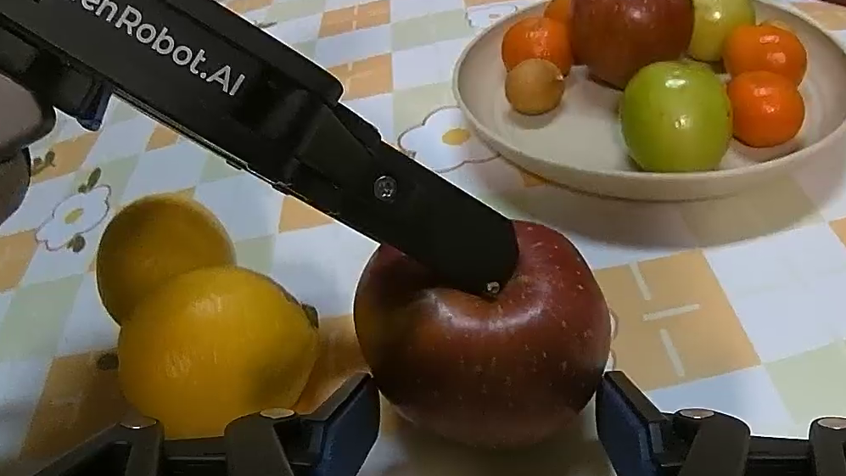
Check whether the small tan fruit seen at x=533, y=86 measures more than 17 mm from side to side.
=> Yes
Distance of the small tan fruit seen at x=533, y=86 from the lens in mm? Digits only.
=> 292
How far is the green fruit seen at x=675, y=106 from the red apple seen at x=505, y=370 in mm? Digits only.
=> 142
